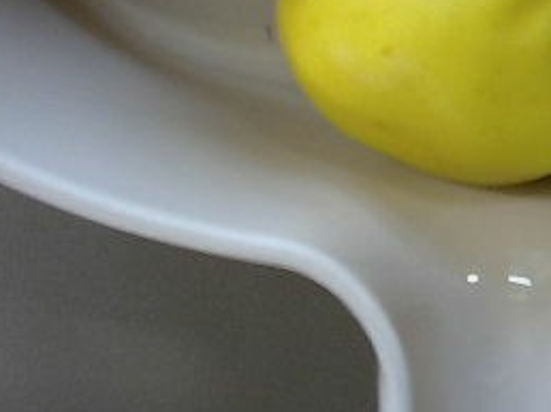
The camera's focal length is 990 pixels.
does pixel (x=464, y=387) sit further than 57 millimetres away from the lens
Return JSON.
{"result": true}

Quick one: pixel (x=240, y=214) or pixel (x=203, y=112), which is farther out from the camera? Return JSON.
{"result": "pixel (x=203, y=112)"}

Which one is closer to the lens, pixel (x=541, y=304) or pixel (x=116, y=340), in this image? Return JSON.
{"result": "pixel (x=541, y=304)"}

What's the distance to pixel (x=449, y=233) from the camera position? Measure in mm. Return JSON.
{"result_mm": 148}

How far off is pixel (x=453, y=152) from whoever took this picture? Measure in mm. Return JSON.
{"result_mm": 139}

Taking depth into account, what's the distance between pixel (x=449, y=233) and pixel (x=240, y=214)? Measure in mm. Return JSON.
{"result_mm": 31}

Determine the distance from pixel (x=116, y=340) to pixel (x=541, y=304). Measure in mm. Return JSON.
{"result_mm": 86}

